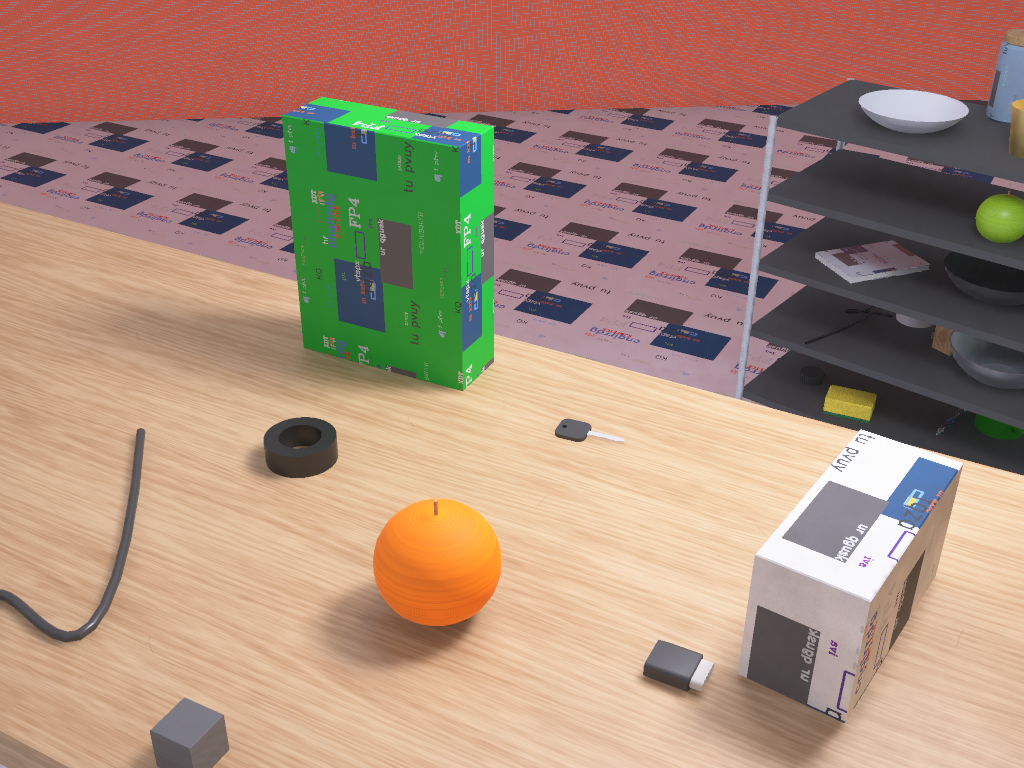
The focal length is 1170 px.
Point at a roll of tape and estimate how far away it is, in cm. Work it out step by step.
Location: (305, 457)
Opposite edges: (264, 447), (337, 447)
Apparent size = 337 - 264 = 73 px
Real size: about 5.3 cm
Distance from the camera = focal length * real size / apparent size = 1170 * 5.3 / 73 = 84.9 cm
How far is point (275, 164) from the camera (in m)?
3.863
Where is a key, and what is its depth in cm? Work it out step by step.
Location: (581, 432)
Opposite edges: (557, 426), (624, 442)
Apparent size = sqrt((624 - 557)^2 + (442 - 426)^2) = 69 px
Real size: about 5.4 cm
Distance from the camera = focal length * real size / apparent size = 1170 * 5.4 / 69 = 91.6 cm
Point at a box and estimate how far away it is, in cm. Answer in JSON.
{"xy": [847, 572], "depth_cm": 63.5}
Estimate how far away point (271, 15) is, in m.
4.106
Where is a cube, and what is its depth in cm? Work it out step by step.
Location: (189, 737)
Opposite edges: (150, 732), (226, 732)
Apparent size = 226 - 150 = 76 px
Real size: about 3.9 cm
Distance from the camera = focal length * real size / apparent size = 1170 * 3.9 / 76 = 60.0 cm
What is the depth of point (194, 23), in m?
4.093
